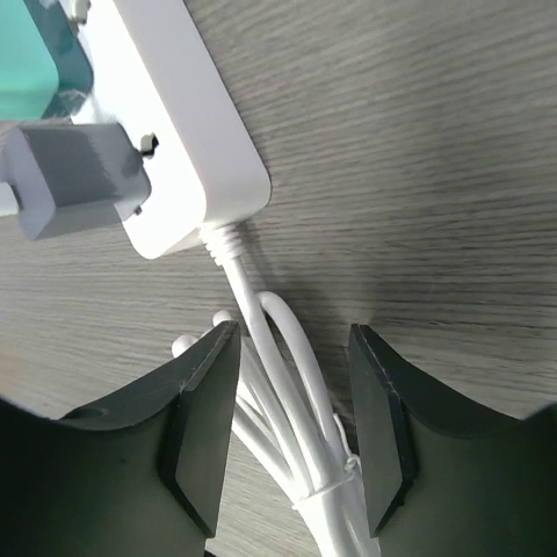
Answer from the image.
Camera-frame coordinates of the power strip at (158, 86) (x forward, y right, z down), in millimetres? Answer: (139, -44, -59)
